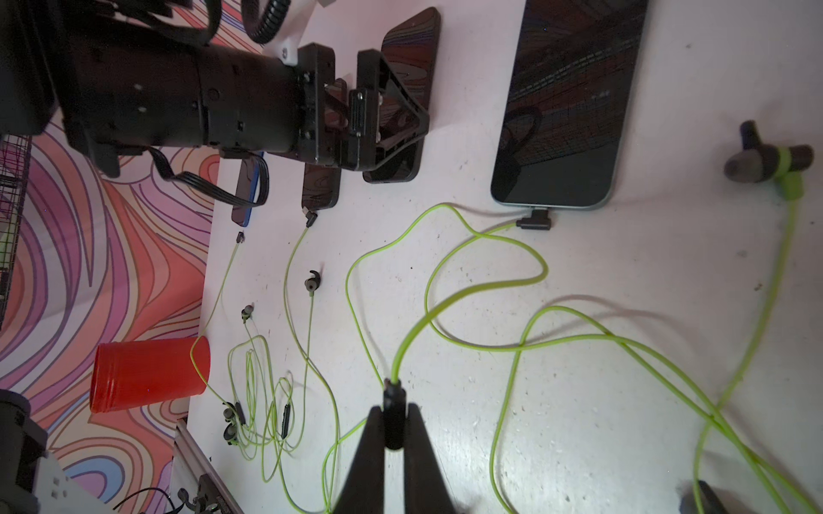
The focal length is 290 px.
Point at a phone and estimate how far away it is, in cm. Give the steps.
Location: (578, 45)
Endpoints: (509, 89), (626, 111)
Size in pixels = sqrt((626 - 509)^2 + (111 - 89)^2) = 119 px
Physical size: about 7.4 cm
Depth = focal length * physical size / size in pixels = 290 * 7.4 / 119 = 18.0 cm
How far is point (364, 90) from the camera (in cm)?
19.1
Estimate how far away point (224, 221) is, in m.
0.595
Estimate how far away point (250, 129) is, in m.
0.190
